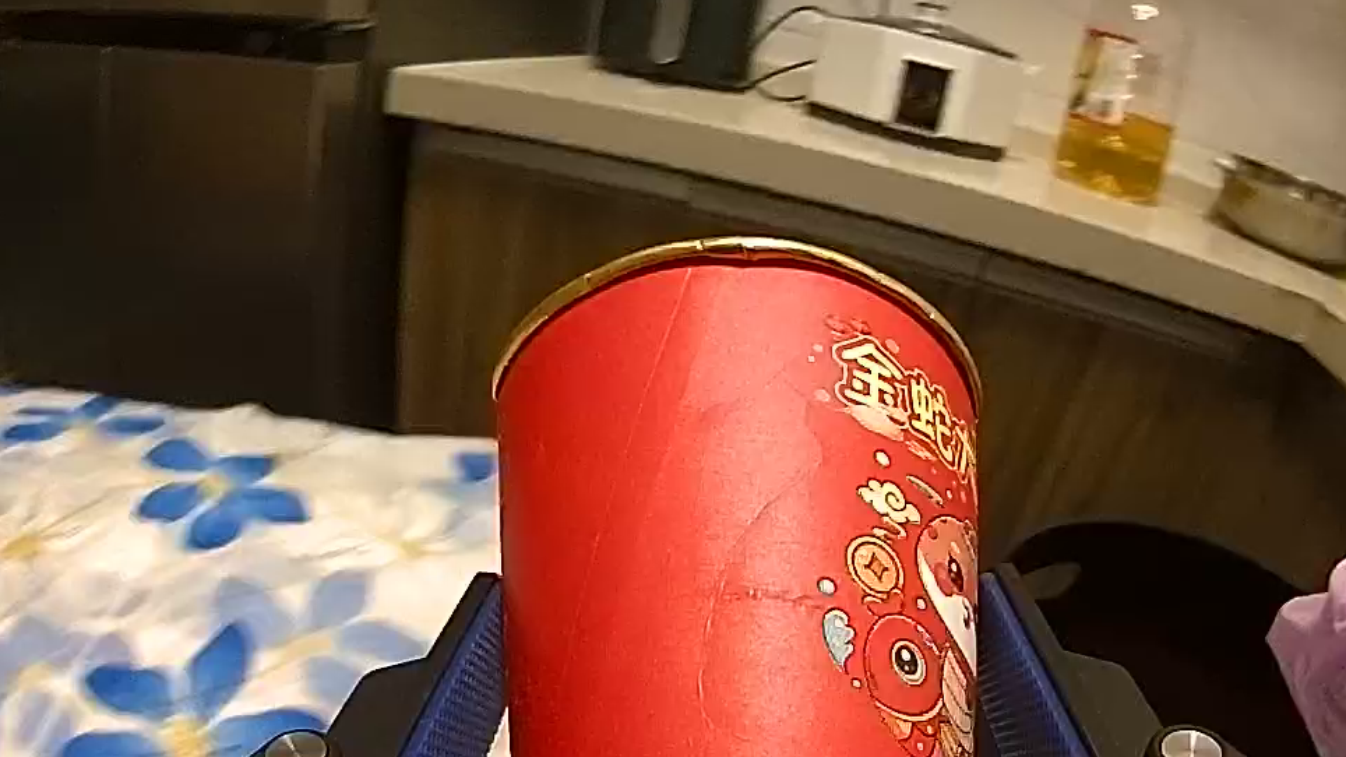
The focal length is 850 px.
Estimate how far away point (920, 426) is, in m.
0.110
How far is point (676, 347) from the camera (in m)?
0.109
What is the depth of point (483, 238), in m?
0.877
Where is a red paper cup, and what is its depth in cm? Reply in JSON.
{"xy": [736, 435], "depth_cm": 9.9}
